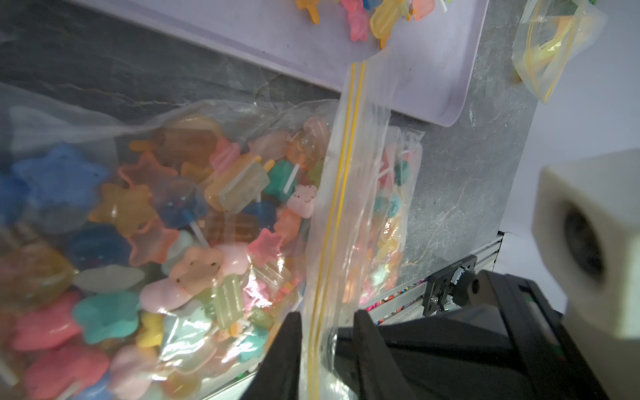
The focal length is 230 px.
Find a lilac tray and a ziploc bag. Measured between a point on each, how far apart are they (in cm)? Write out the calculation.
Lilac tray: at (261, 31), depth ≈ 11.8 cm
Ziploc bag: at (561, 27), depth ≈ 30.0 cm
Gap across the image ≈ 37.6 cm
Depth gap = 30.0 − 11.8 = 18.2 cm
Distance = √(gap across the image² + depth gap²) = √(37.6² + 18.2²) = 41.8 cm
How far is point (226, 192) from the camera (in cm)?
10.8
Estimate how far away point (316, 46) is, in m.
0.138
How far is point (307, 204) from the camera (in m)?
0.137
